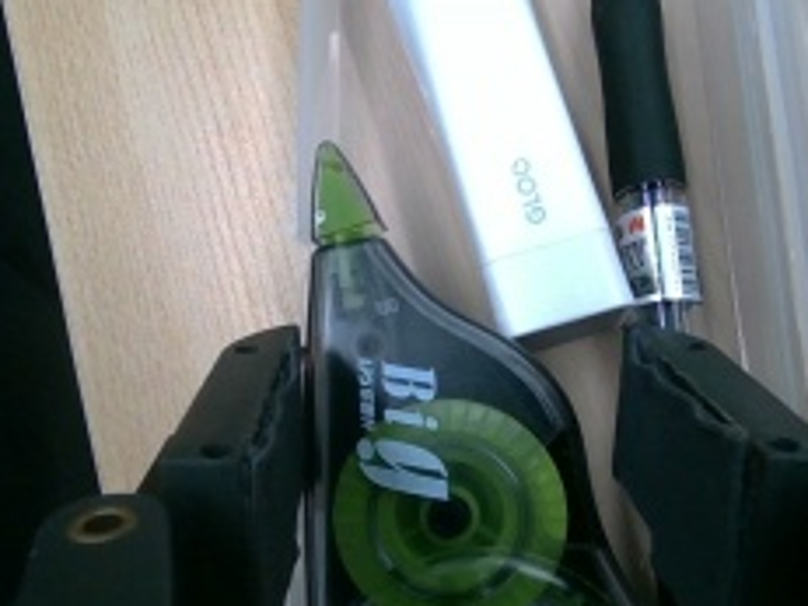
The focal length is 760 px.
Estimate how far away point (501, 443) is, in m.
0.089
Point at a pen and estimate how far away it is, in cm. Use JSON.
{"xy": [641, 141], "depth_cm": 12.2}
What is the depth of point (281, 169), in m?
0.143
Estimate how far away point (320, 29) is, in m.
0.149
